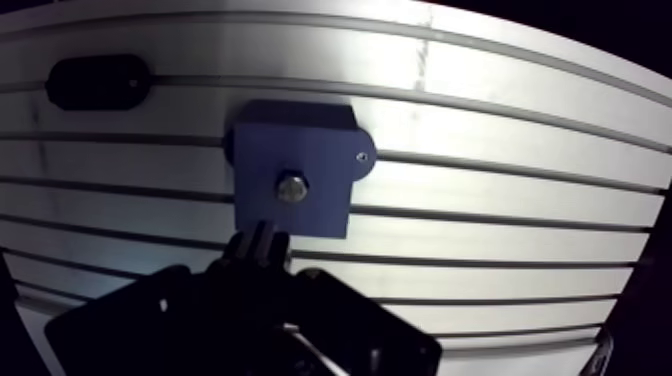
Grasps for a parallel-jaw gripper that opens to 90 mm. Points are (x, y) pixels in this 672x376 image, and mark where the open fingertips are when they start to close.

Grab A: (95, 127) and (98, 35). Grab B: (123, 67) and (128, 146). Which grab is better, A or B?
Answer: A

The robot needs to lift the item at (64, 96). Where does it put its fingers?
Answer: [[96, 42], [99, 120]]

